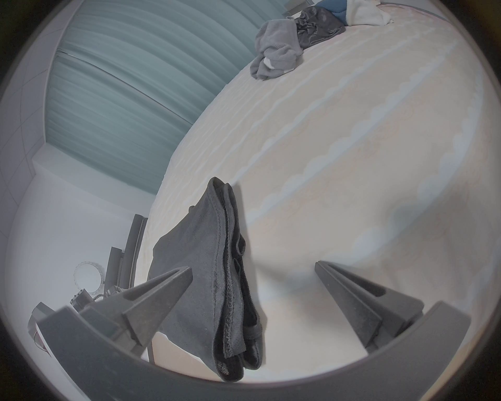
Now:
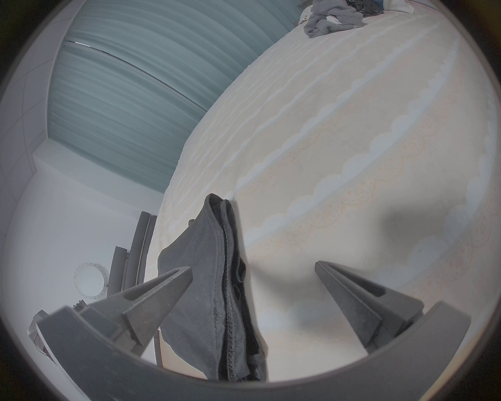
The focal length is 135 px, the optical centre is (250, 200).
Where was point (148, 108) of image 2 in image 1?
[137, 121]
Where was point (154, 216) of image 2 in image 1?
[146, 218]
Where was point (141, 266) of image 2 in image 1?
[134, 265]
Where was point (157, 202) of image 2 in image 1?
[149, 204]
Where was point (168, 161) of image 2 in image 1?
[158, 168]
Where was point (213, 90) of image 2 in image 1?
[196, 105]
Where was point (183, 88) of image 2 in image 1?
[169, 102]
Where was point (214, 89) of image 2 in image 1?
[197, 103]
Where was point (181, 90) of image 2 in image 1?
[166, 104]
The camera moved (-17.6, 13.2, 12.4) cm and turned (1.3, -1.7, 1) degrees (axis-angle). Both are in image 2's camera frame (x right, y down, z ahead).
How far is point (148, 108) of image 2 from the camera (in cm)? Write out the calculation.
Same point in image 1: (137, 121)
Lens distortion: too large to triangulate
Estimated depth: about 109.3 cm
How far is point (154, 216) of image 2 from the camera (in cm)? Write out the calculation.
Same point in image 1: (146, 218)
Lens distortion: too large to triangulate
Estimated depth: about 190.4 cm
